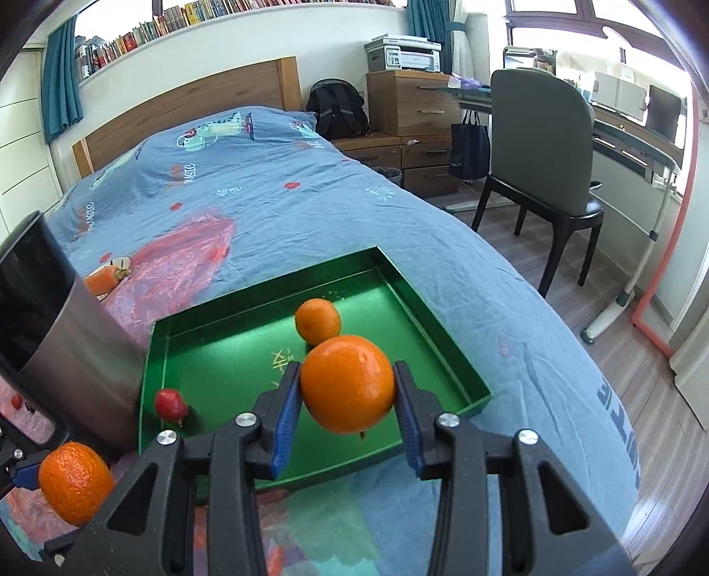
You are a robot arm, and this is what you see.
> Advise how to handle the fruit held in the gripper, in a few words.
Grip gently to avoid bruising it.
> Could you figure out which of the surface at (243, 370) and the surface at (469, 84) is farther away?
the surface at (469, 84)
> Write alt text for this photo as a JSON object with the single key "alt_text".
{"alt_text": "A robot gripper holds an orange fruit above a tray on a bed, with a desk and chair in the background."}
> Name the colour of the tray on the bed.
Green
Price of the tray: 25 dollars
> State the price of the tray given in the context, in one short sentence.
The tray costs 25 dollars.
